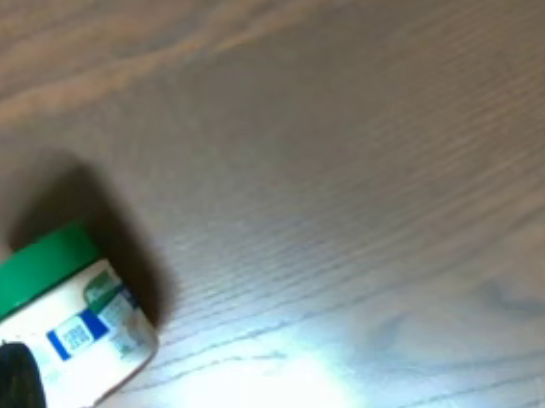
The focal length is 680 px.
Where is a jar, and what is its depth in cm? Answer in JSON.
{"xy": [53, 300], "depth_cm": 32.3}
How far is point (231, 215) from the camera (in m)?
0.392
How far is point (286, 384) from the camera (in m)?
0.400
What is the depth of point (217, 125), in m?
0.388
